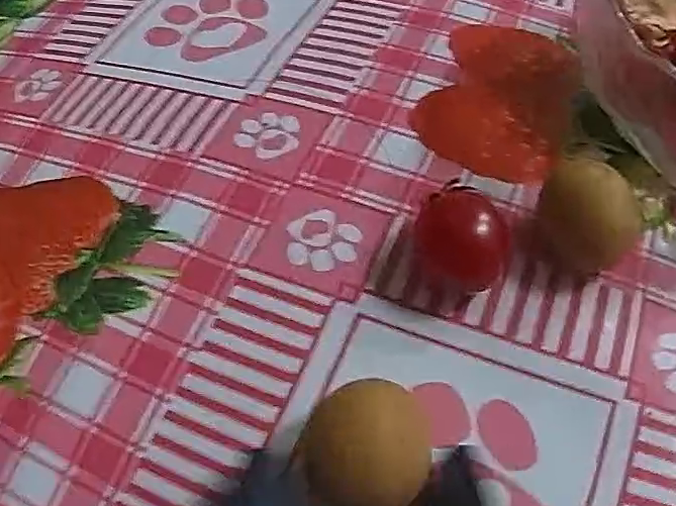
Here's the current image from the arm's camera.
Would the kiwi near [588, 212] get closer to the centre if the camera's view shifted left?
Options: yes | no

no

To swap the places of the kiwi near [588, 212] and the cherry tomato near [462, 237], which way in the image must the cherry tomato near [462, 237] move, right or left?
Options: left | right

right

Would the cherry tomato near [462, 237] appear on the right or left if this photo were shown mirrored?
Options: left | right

left

